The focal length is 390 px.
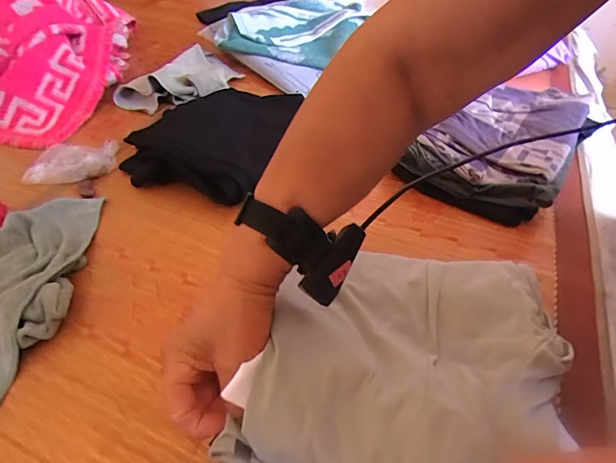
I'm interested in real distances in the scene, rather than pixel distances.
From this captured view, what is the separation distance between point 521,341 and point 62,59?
90.3 cm

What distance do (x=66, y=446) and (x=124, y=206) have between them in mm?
321

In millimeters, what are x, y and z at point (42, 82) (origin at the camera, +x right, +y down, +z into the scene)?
(-507, -284, 741)

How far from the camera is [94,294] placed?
0.46 metres

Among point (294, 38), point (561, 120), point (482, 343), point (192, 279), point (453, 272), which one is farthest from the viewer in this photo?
point (294, 38)

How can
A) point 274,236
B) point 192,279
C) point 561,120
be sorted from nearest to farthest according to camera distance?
point 274,236 < point 192,279 < point 561,120

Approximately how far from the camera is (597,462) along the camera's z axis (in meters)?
0.25

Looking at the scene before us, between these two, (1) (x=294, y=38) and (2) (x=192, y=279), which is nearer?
(2) (x=192, y=279)

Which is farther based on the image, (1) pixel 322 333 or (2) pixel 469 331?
(2) pixel 469 331

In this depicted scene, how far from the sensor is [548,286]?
464mm

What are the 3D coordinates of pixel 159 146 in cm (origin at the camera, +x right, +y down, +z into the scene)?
(-23.1, -13.3, 60.3)

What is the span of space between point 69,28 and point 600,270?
102.1 cm

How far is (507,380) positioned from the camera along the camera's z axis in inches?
12.84

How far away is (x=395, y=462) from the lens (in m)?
0.25

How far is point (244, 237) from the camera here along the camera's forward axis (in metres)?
0.29

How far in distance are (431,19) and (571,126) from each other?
1.601ft

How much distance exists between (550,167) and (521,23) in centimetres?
39.2

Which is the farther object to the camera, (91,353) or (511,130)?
(511,130)

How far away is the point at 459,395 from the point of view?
31.0 centimetres

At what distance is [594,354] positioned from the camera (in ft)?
1.33

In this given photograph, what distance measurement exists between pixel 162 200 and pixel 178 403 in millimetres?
379

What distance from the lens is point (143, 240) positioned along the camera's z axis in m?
0.52

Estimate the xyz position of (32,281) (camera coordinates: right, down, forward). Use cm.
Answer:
(-29.9, 5.4, 42.0)
